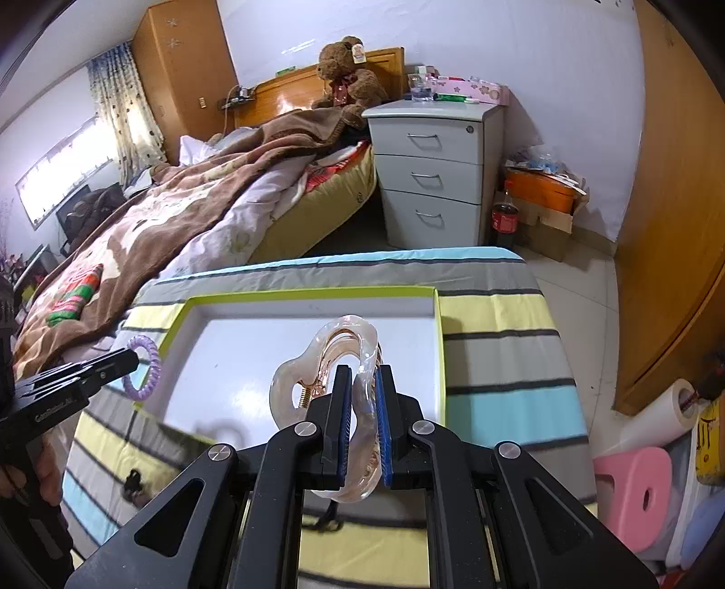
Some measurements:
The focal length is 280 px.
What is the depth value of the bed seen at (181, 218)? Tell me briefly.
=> Close to 74.5 cm.
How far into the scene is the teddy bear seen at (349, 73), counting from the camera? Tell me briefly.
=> Estimated at 82.6 cm.
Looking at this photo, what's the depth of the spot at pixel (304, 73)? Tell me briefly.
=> Roughly 115.4 cm.
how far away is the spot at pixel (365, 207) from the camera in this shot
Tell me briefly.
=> 113.7 cm, roughly.
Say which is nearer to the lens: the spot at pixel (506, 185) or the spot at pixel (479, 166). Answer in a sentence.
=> The spot at pixel (479, 166) is in front.
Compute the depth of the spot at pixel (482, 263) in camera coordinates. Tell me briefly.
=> About 29.0 cm.
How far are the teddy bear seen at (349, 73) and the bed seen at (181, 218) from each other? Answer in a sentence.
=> They're about 83.9 cm apart.
